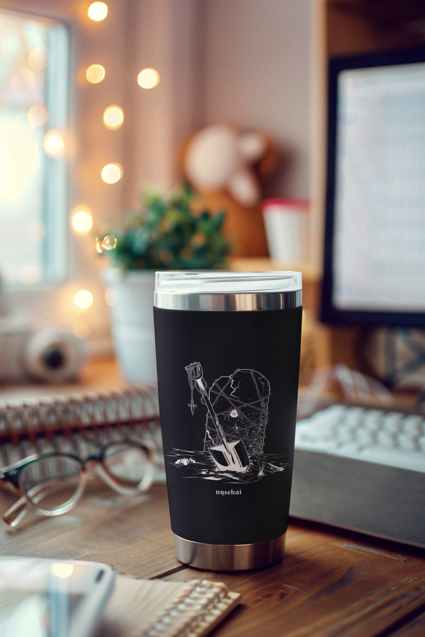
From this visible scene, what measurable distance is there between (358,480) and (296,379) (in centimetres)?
14

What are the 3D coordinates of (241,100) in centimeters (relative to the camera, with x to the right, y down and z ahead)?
(6, -48, 129)

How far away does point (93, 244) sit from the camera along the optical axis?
110 centimetres

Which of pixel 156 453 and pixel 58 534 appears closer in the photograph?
pixel 58 534

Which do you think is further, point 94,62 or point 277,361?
point 94,62

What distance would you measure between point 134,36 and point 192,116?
0.22 metres

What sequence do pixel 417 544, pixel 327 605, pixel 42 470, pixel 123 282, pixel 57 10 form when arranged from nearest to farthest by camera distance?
pixel 327 605 → pixel 417 544 → pixel 42 470 → pixel 123 282 → pixel 57 10

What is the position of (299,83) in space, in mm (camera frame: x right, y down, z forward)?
(178, -481, 1184)

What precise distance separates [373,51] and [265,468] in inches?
30.2

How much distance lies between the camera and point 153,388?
1.76ft

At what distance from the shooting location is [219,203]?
122cm

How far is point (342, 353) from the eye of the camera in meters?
0.88

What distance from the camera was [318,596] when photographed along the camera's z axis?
0.91 feet

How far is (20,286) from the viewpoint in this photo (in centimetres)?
109

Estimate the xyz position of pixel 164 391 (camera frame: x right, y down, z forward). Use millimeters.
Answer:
(-24, 37, 292)

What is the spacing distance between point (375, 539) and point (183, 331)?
0.18 meters

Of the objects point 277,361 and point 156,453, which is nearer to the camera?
point 277,361

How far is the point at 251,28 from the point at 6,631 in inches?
49.8

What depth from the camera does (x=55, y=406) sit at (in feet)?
1.50

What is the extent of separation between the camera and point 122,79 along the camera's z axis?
116 centimetres

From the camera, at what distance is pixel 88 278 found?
1.17 m

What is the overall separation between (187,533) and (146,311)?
1.63 ft

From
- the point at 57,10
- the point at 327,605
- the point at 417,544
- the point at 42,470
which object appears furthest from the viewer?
the point at 57,10
